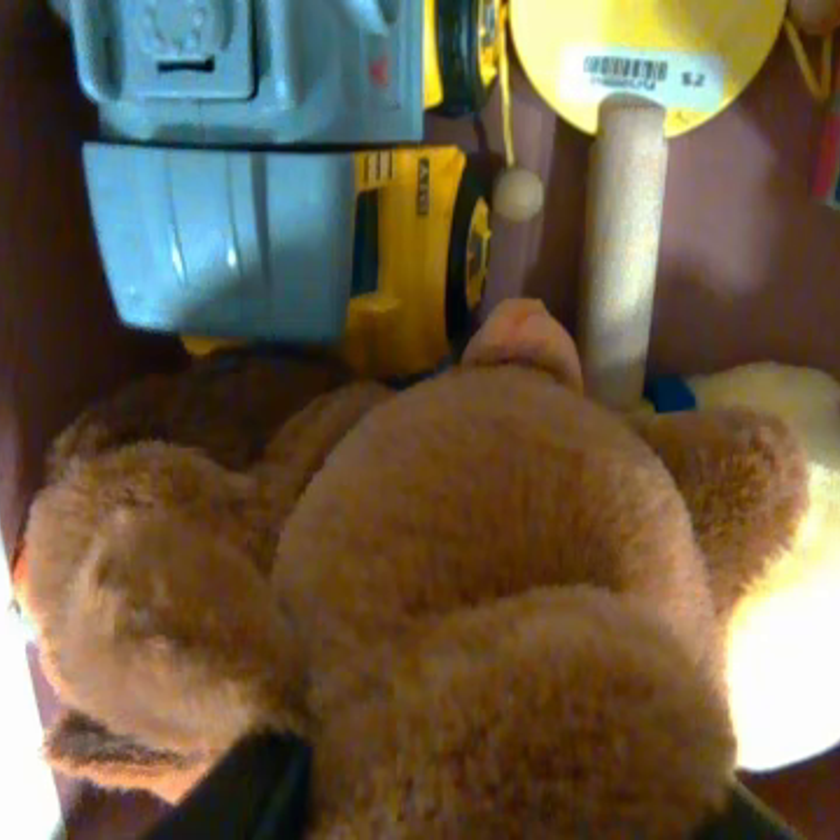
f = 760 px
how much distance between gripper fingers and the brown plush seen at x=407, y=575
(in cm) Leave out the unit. 2.6
